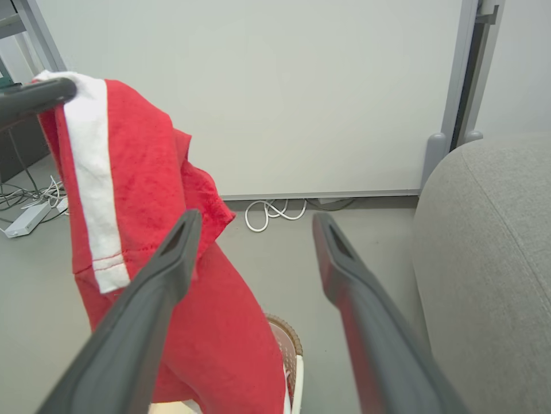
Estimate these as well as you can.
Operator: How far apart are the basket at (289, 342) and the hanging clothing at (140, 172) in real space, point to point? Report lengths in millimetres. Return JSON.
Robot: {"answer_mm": 374}
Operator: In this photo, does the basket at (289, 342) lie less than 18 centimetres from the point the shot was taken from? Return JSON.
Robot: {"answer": false}
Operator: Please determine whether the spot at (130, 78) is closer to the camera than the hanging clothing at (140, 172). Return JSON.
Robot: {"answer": false}
